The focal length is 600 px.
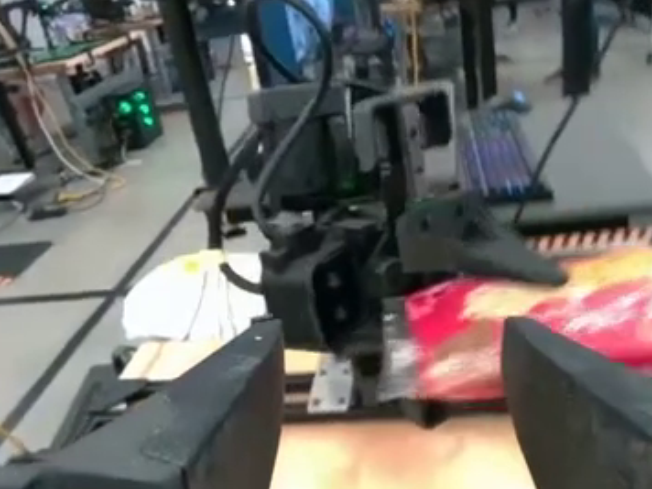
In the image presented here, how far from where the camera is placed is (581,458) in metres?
0.079

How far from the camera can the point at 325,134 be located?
35.9cm

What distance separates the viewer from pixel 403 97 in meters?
0.294

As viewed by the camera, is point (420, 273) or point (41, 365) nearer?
point (420, 273)

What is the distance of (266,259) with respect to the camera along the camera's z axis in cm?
30.0

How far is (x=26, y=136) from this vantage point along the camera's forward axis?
4.489 metres

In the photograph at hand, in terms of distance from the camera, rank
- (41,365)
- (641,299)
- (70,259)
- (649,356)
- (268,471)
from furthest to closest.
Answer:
(70,259) > (41,365) > (641,299) > (649,356) > (268,471)

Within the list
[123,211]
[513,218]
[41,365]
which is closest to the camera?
[513,218]

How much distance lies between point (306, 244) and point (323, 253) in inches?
0.42

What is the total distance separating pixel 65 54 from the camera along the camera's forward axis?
4.594 meters

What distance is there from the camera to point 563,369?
81 millimetres

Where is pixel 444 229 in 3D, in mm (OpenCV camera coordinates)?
(59, -7, 291)

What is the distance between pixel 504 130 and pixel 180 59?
654mm

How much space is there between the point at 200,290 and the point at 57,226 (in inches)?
107.70

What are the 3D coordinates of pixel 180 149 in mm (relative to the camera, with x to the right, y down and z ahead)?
(-1176, -774, 4870)

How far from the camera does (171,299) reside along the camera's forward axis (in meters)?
1.480

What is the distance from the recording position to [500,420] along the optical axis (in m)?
0.663

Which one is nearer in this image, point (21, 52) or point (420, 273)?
point (420, 273)

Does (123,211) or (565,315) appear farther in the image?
(123,211)

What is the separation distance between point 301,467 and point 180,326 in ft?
2.523

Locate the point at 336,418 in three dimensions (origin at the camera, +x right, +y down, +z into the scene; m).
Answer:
(0.013, 0.209, 0.711)

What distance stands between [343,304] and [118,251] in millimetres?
3234

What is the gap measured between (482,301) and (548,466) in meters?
0.172
